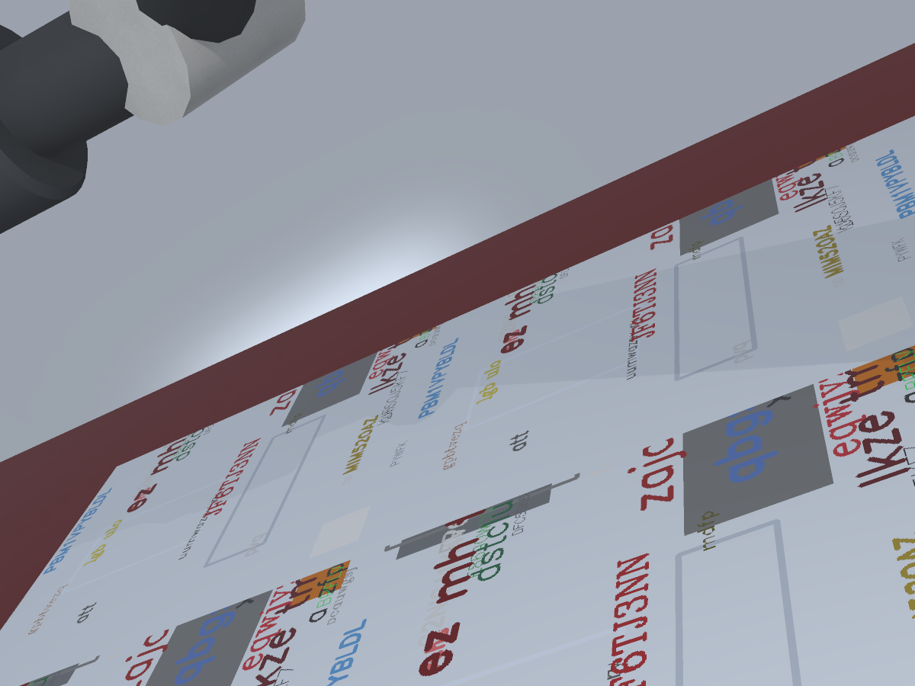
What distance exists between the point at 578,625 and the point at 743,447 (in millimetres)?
137

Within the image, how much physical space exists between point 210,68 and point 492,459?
17.62 inches

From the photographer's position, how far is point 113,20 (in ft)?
1.350

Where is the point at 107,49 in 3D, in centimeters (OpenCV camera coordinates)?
(-11.3, -9.5, 42.2)

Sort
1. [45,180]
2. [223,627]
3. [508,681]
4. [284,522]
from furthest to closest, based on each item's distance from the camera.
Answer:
1. [284,522]
2. [223,627]
3. [508,681]
4. [45,180]

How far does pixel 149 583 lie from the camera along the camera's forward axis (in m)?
0.927

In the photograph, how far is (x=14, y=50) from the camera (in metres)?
0.436

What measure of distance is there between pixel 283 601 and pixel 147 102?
43.9 centimetres

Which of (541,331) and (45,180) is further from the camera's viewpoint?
(541,331)

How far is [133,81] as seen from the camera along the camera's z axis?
1.394ft

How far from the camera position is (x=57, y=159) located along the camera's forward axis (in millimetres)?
459

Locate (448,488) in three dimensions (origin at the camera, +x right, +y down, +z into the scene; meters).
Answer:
(-0.005, 0.091, 0.815)

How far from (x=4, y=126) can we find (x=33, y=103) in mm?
14

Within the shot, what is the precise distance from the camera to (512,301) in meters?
1.049

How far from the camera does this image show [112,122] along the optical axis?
17.52 inches

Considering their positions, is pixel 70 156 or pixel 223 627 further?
pixel 223 627

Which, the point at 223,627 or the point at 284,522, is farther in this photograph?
the point at 284,522

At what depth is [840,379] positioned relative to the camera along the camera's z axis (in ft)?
2.267

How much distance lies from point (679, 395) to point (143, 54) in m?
0.439

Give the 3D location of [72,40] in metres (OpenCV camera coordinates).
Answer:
(-0.126, -0.099, 0.425)

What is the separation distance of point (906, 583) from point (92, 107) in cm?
36.4

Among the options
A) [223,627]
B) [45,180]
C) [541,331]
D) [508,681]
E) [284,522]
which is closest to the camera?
[45,180]

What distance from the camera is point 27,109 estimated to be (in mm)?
433
